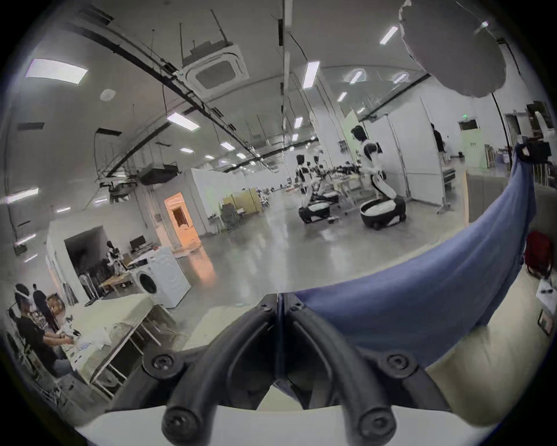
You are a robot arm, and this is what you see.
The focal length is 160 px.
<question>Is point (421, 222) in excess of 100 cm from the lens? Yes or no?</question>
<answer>yes</answer>
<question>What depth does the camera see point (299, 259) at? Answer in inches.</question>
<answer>91.2 in</answer>
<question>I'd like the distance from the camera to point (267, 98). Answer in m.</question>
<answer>5.806 m</answer>
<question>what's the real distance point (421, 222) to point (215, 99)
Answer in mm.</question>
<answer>7149 mm</answer>
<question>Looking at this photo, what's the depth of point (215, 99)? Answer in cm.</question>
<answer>481.2 cm</answer>
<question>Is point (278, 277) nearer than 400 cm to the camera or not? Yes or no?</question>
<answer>yes</answer>
